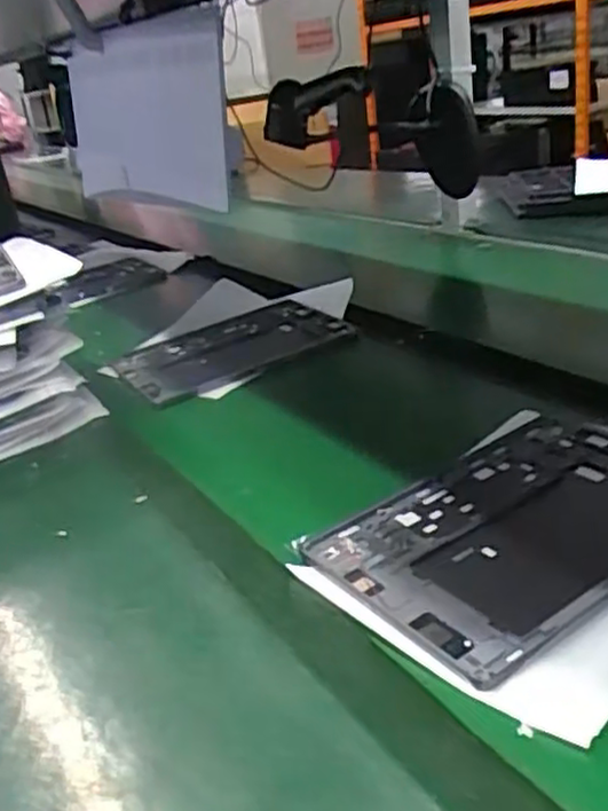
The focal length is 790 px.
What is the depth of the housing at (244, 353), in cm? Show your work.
Edges: (132, 387), (336, 318)
True size ≈ 25.2 cm
Size in the image = √((336 - 132)² + (387 - 318)²) = 215 px
Distance from the camera = focal length · true size / size in the image = 790 · 25.2 / 215 = 92.6 cm
